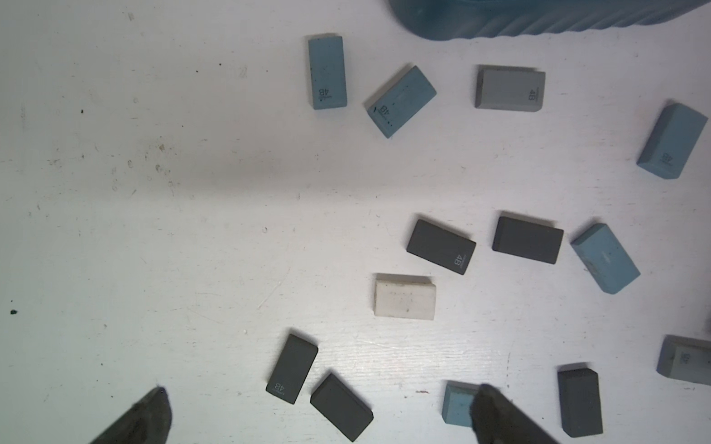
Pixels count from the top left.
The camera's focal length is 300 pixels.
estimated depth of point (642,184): 26cm
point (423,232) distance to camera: 23cm
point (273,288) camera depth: 23cm
